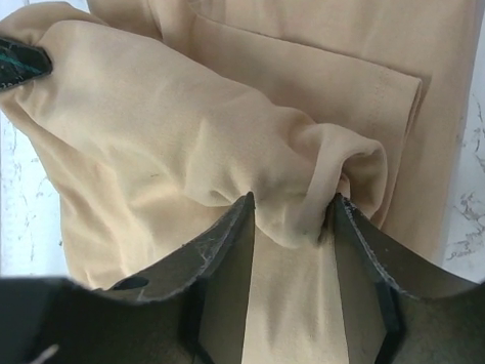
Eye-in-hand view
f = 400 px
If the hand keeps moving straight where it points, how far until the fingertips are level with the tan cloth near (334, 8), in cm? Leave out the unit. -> 9.0
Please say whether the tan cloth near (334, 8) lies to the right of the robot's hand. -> Yes
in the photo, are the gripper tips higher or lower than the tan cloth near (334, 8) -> Lower
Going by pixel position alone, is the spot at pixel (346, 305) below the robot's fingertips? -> Yes
